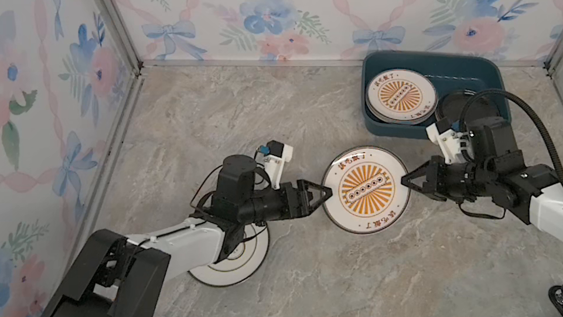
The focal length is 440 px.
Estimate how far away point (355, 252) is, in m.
0.895
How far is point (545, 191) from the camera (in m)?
0.589
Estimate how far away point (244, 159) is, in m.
0.744
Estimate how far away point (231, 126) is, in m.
1.096
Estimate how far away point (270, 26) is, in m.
1.179
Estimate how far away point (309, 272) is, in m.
0.871
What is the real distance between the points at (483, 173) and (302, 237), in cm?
40.2
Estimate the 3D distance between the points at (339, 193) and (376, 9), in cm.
51.8
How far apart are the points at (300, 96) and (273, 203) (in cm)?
43.0
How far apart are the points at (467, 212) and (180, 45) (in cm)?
88.7
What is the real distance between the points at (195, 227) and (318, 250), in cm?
35.7
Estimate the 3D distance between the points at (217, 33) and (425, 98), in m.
0.585
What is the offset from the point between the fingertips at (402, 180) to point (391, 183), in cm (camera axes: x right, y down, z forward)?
-1.9, 0.7, 1.4
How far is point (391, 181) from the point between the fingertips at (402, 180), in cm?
2.6
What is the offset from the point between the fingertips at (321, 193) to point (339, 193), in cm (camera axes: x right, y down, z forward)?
3.6, 0.0, 0.5
